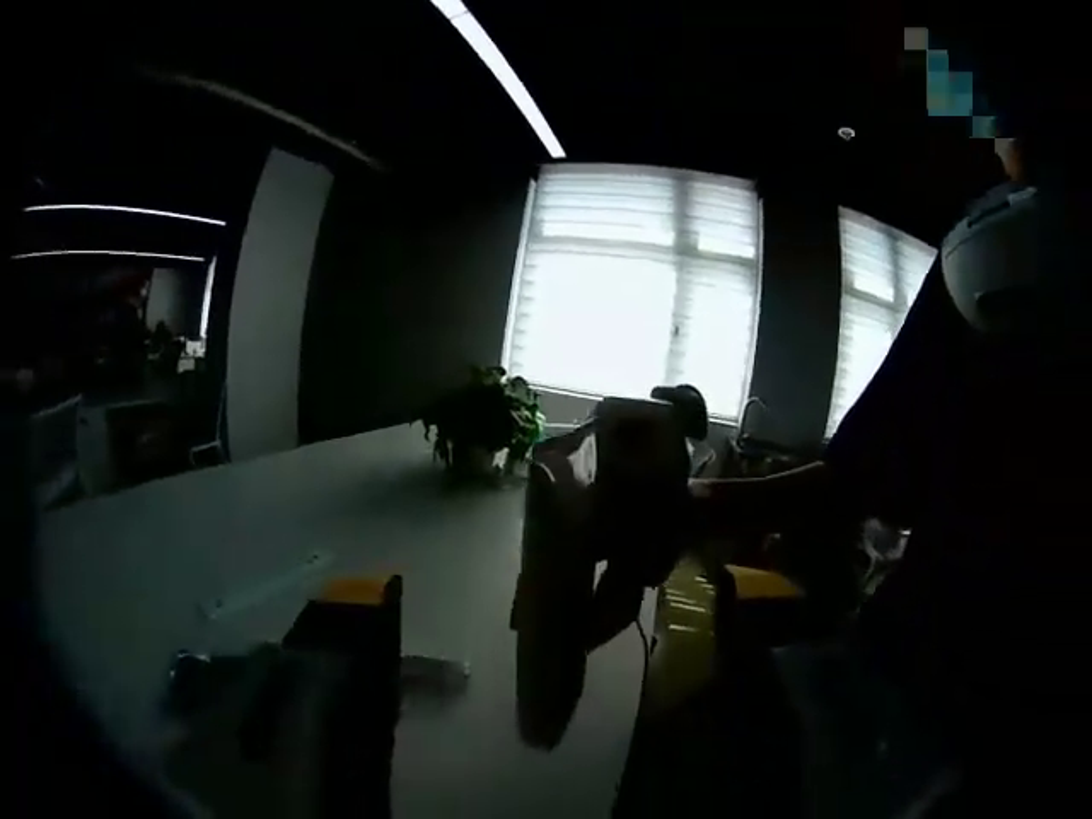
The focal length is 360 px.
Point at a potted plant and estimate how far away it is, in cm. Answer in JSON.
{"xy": [490, 417], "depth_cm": 104.8}
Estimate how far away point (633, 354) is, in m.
2.47
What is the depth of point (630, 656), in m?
0.43
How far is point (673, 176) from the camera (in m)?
2.18
